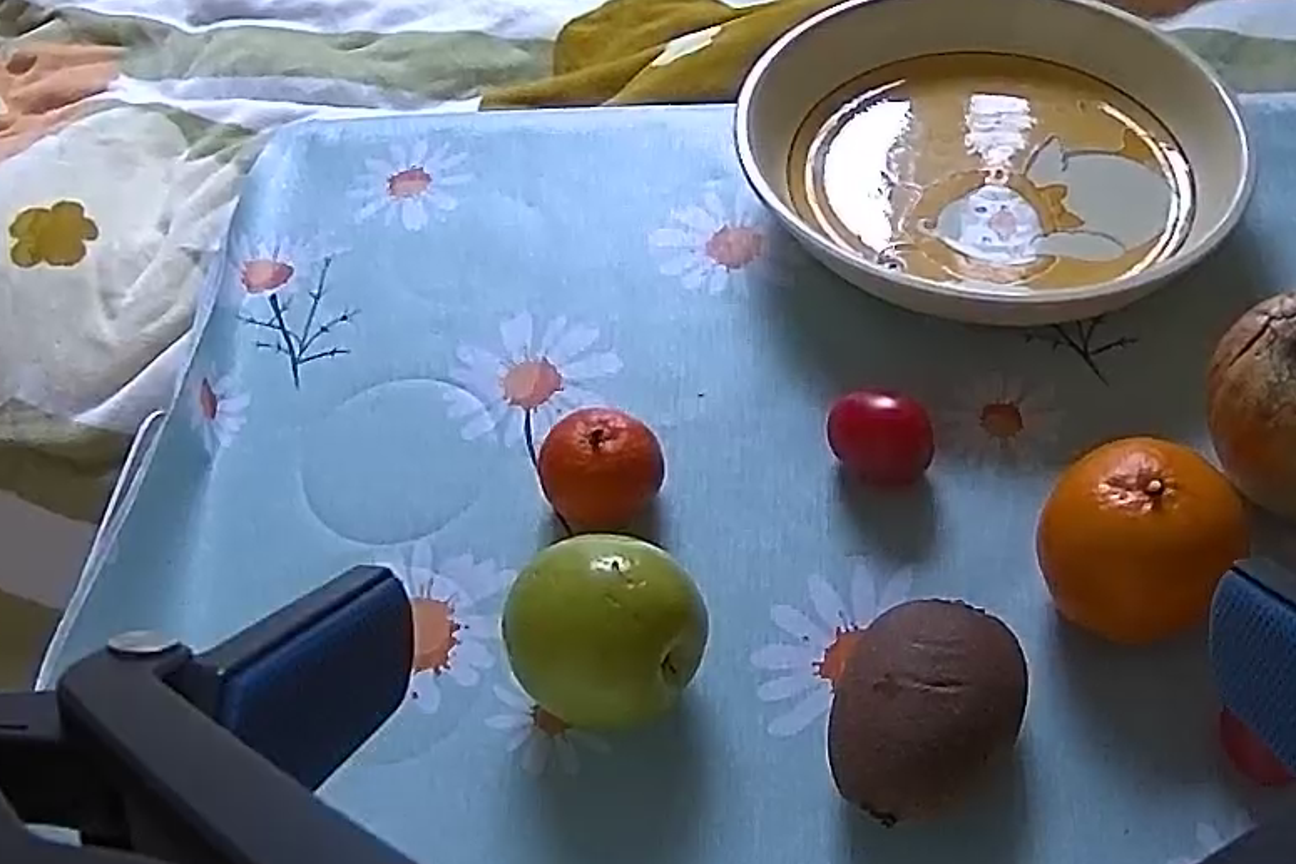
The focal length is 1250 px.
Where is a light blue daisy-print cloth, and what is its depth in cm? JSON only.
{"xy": [432, 340], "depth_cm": 44.0}
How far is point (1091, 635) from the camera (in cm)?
35.1
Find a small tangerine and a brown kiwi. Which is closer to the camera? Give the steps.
Small tangerine: pixel (599, 467), depth ≈ 36.7 cm
Brown kiwi: pixel (925, 702), depth ≈ 30.0 cm
Depths: 30.0 < 36.7
Closer to the camera: brown kiwi
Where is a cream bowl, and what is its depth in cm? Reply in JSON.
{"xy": [1216, 177], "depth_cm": 46.5}
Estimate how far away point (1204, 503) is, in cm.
32.8
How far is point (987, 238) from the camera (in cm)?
46.3
